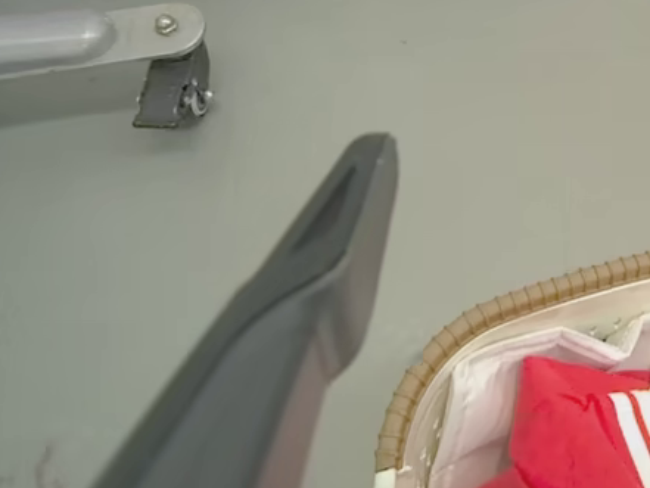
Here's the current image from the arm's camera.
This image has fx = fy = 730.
Can you measure pixel (634,120) to pixel (470,80), in m? Number only.
0.132
Need depth of pixel (205,211) from the camera. Answer in m. Number only.
0.530
Roughly how far is pixel (205,211) from pixel (512,86) in the actual scene, in m? Number only.
0.241
Estimate the true distance between pixel (605,117) and pixel (75,276). Answer in m. Number only.
0.380
Need depth of pixel (605,117) from the camera. Answer in m. Number only.
0.508
